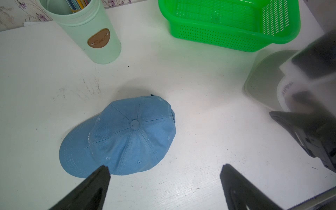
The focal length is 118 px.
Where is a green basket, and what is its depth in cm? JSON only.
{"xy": [218, 36], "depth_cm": 34.2}
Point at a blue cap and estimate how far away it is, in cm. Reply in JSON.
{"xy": [131, 138], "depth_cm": 21.2}
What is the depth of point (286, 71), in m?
0.148
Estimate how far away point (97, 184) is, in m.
0.080
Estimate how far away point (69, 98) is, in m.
0.337
